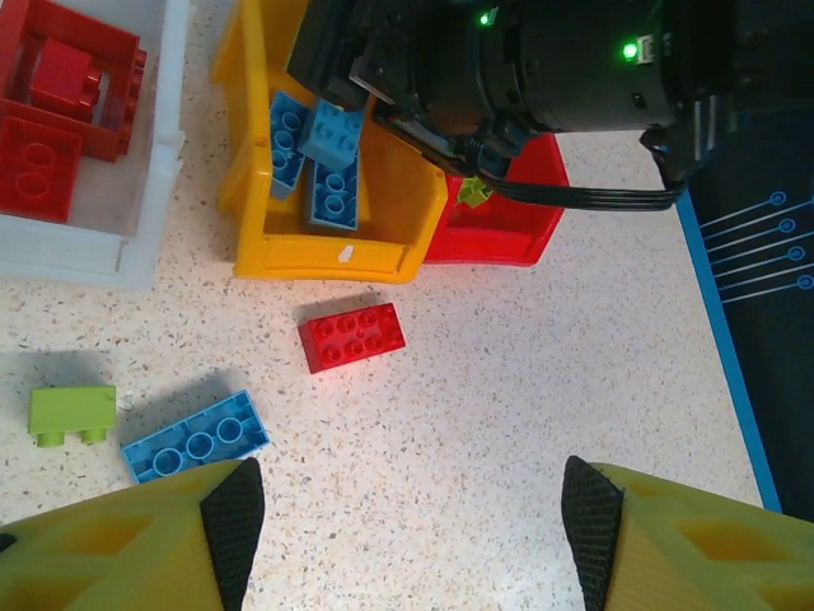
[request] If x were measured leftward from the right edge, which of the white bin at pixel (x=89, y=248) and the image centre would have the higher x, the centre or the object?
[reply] the object
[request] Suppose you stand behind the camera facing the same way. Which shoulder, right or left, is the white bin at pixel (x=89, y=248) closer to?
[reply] left
